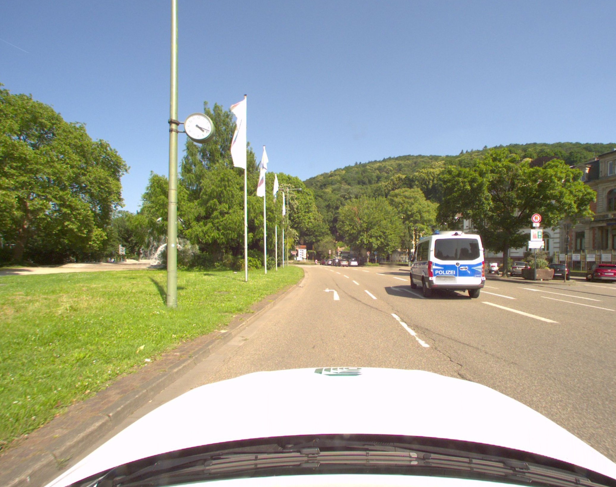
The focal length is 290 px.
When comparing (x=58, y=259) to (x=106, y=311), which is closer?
(x=106, y=311)

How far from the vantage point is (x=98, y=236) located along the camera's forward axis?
1558 inches

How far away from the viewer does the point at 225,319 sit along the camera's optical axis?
6764 millimetres

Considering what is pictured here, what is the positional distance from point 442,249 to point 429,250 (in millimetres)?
795

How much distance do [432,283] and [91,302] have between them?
9.64 metres

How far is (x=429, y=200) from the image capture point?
74.2 m

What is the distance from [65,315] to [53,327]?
2.50 feet

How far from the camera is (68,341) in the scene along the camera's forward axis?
4758 millimetres

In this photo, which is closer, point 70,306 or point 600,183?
point 70,306

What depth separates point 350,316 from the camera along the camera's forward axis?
24.5ft

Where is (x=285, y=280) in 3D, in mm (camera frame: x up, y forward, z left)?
(-2145, 16715, 1181)

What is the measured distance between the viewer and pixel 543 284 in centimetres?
1552

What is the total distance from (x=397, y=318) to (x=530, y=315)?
3456mm

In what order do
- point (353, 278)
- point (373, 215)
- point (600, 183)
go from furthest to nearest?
1. point (373, 215)
2. point (600, 183)
3. point (353, 278)

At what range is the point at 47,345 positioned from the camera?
14.9 feet

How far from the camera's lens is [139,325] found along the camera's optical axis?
5.85 m

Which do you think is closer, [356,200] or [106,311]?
[106,311]

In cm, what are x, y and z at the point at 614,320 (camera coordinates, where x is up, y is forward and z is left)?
(-184, 630, -749)

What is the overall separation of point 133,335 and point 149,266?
114ft

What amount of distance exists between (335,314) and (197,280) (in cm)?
1000

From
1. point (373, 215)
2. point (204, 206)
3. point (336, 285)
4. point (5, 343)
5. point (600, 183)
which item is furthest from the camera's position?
point (373, 215)

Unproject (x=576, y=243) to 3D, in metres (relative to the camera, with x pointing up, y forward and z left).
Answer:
(0.07, 33.02, -33.44)

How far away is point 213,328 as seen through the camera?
19.4ft
